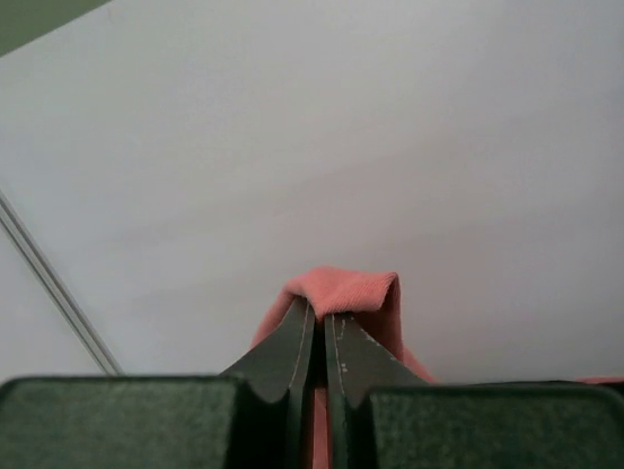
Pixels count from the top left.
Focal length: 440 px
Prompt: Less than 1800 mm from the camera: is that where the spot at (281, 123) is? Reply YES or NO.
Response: YES

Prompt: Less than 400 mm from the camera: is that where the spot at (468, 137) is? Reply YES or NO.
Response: NO

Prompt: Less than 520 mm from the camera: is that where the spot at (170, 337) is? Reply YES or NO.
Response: NO

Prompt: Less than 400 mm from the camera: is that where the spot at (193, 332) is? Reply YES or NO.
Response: NO

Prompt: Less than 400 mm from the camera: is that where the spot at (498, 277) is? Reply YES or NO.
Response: NO

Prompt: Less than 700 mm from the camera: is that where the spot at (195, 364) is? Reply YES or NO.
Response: NO

